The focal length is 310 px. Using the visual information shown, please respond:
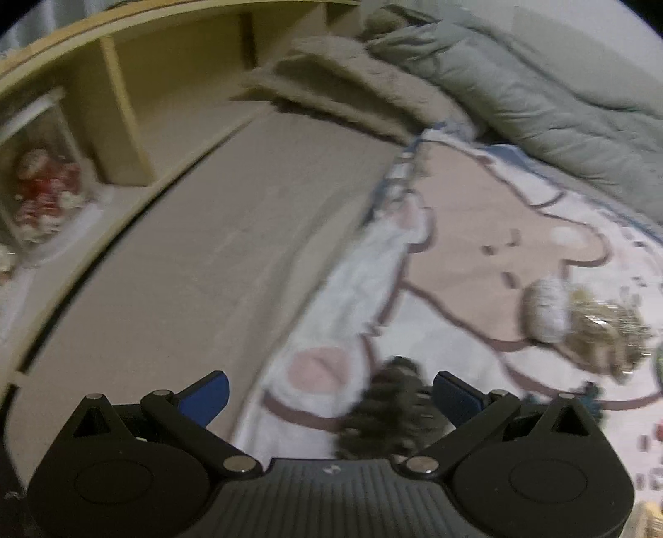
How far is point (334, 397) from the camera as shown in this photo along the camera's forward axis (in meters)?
0.226

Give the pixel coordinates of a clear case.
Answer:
(42, 190)

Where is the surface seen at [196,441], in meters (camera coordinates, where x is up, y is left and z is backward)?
(-0.036, 0.034, -0.068)

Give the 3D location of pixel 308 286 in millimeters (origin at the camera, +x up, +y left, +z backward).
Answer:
(16, 24, -324)

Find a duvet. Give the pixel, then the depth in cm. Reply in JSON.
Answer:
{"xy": [518, 83], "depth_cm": 45.7}

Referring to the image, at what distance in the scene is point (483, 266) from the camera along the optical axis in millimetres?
334

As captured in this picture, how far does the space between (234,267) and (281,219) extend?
97 mm

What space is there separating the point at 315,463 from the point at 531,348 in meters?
0.291

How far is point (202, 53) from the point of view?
23.62 inches

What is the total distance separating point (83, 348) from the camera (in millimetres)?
277

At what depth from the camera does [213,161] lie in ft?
1.573

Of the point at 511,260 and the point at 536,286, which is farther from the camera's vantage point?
the point at 511,260

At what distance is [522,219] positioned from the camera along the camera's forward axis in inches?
15.25

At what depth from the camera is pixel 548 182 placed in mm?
430

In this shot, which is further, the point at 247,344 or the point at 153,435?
the point at 247,344

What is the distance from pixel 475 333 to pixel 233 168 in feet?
1.442

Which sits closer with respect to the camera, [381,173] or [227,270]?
[227,270]

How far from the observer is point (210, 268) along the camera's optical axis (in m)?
0.342

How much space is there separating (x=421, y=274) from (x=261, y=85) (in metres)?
0.580
